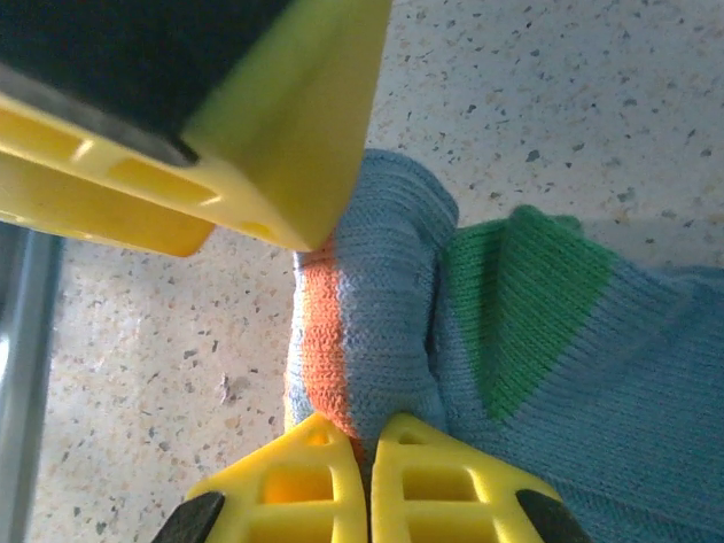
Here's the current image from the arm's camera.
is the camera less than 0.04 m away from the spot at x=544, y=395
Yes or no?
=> no
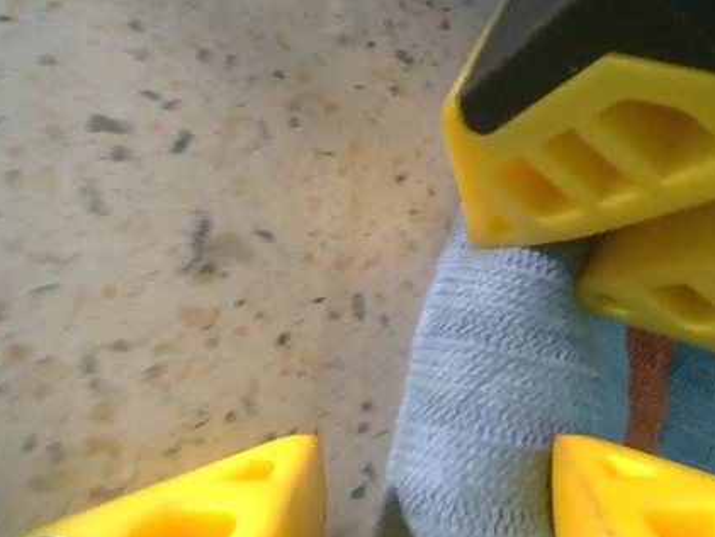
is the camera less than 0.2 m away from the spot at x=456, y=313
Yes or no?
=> yes
